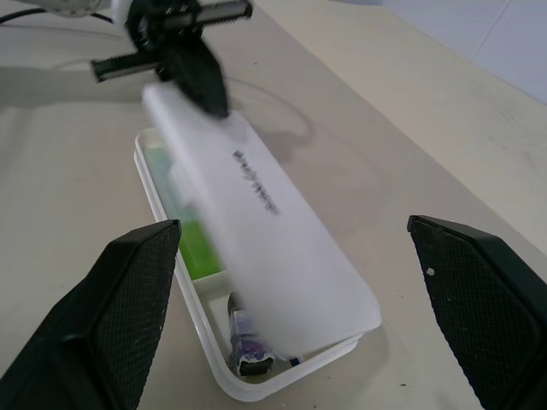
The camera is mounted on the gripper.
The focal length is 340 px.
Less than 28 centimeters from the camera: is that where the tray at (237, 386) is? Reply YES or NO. YES.
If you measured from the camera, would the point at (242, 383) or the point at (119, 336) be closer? point at (119, 336)
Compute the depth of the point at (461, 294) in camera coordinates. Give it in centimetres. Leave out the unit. 7.7
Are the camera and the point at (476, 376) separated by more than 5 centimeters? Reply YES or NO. YES.
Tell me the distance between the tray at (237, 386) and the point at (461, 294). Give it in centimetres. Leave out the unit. 13.6
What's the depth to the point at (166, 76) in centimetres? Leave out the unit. 26.4
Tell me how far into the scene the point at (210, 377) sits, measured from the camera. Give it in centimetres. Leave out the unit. 17.7
